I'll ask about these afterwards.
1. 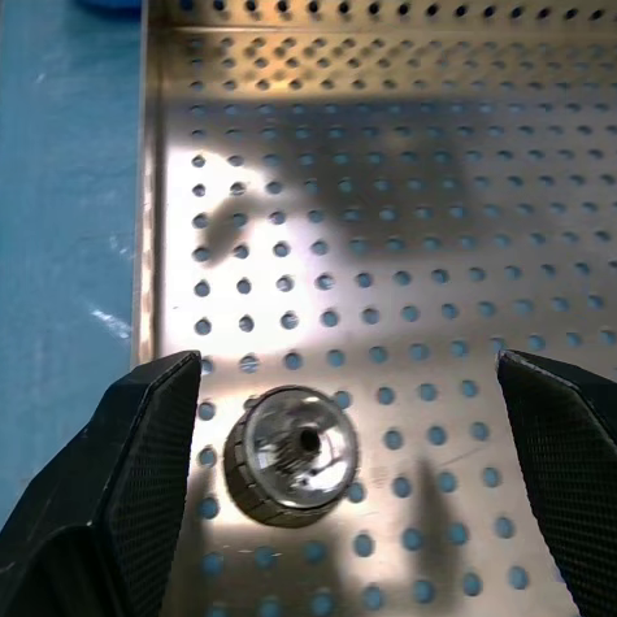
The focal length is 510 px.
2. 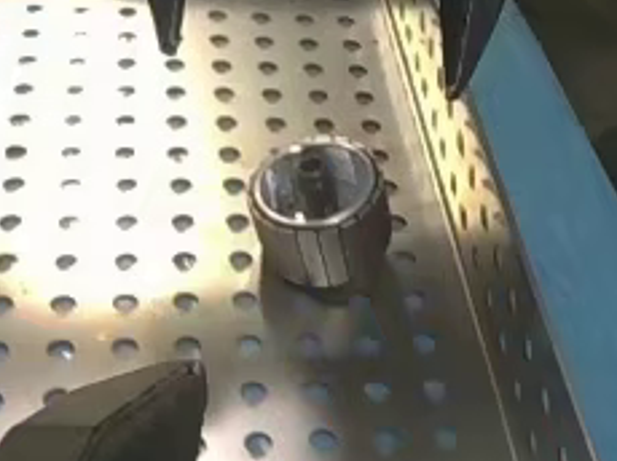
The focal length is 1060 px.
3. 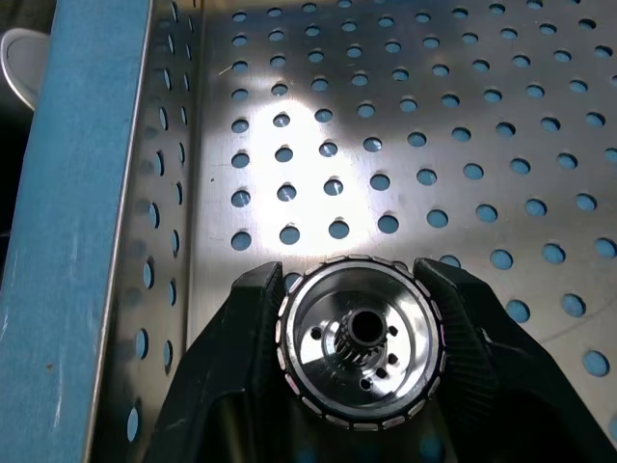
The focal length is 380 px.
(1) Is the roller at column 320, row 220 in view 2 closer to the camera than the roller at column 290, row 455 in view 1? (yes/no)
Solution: no
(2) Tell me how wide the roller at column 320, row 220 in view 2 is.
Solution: 3.3 centimetres
